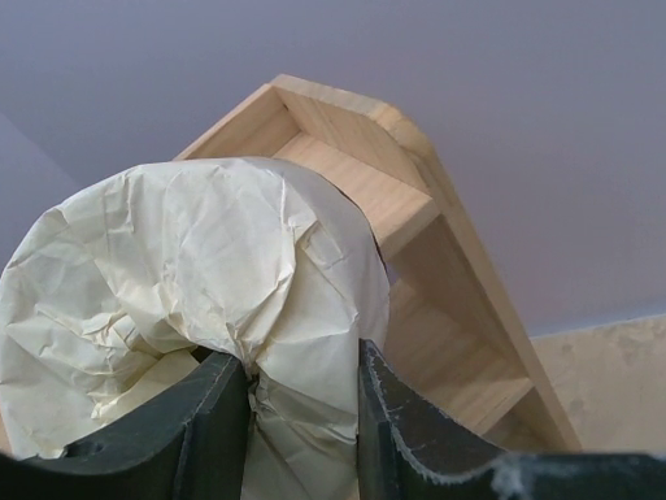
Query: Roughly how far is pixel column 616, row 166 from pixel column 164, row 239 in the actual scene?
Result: 49.7 cm.
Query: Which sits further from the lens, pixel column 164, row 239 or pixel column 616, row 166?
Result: Pixel column 616, row 166.
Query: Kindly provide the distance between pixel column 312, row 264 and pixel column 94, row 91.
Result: 51.8 cm.
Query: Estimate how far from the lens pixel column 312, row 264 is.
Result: 12.2 cm.
